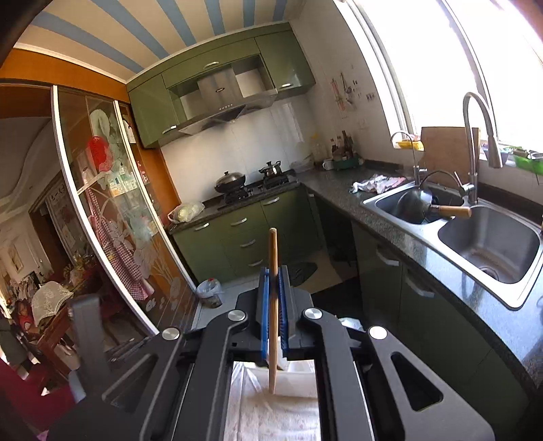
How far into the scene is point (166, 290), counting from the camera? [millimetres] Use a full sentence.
Looking through the camera, point (166, 290) is about 1430 millimetres away.
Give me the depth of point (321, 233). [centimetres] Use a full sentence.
Point (321, 233) sits 184 centimetres from the camera.
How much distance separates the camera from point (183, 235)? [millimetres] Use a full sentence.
The depth of point (183, 235) is 1776 millimetres.
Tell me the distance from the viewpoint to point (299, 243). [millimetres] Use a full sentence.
The range from the camera to point (299, 243) is 1922 millimetres.
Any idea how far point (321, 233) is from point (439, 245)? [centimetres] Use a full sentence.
The segment joining point (321, 233) and point (439, 245) has a length of 140 centimetres.
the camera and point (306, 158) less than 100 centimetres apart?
Nope.
